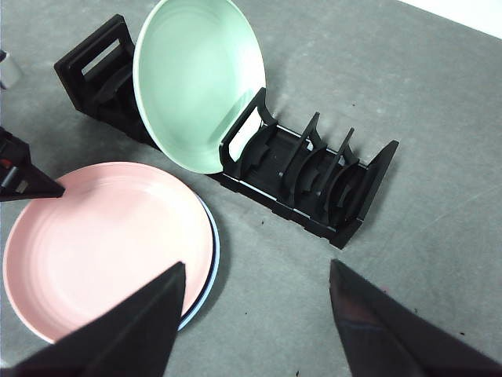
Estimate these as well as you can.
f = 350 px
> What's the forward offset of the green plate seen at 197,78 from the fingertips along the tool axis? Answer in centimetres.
That'd be 33.4 centimetres.
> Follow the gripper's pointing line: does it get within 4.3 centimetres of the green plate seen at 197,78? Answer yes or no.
no
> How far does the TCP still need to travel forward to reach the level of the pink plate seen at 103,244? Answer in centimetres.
About 24.5 centimetres along the axis.
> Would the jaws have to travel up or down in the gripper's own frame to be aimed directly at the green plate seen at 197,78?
Shift up.
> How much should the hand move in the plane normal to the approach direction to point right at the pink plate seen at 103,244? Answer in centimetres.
Move 17.4 centimetres left and 13.2 centimetres down.
